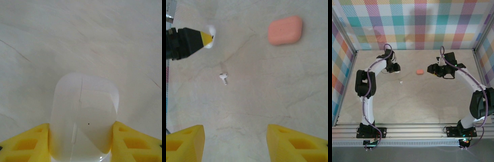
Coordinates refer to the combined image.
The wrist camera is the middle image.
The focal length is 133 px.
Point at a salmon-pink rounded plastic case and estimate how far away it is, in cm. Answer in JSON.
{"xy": [285, 29], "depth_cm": 22.5}
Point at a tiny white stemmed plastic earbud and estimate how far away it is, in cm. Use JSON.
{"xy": [224, 78], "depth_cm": 36.0}
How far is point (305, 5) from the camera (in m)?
0.221
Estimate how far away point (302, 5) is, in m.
0.224
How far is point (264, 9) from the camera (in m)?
0.276
